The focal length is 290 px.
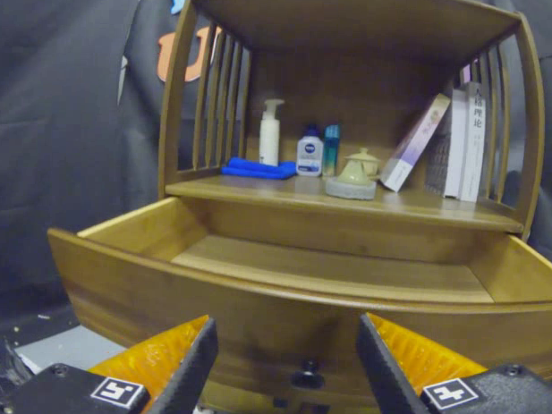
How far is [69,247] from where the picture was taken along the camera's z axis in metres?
0.192

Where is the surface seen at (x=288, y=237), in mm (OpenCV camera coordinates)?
(21, 60, 497)

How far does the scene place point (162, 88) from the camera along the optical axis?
3.405 ft

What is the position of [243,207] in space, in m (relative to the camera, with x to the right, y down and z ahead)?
(-0.055, 0.000, 0.491)

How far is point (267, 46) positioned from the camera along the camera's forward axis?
60.5cm

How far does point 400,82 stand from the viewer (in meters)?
0.598

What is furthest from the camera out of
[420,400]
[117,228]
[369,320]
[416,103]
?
[416,103]

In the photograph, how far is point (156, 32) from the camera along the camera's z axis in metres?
0.951

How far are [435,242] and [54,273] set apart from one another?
4.178ft

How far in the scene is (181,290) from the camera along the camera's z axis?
0.529 ft

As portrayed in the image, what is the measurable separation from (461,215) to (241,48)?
0.609 metres

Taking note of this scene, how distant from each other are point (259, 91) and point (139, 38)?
83.1 cm

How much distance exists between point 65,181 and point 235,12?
0.889m

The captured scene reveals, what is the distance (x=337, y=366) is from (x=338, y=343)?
0.083 feet

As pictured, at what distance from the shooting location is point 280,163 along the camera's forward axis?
705 mm

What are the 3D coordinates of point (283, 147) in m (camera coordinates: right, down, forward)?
(0.017, -0.174, 0.717)

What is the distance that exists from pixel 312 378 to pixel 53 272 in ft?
3.927

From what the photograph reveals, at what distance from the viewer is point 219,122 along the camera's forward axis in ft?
1.889

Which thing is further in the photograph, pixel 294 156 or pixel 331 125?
pixel 294 156

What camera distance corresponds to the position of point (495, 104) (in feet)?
1.262

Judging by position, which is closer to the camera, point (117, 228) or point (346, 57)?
point (117, 228)

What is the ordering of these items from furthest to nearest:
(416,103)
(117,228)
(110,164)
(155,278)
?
(110,164)
(416,103)
(117,228)
(155,278)

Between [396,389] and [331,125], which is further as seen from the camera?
[331,125]
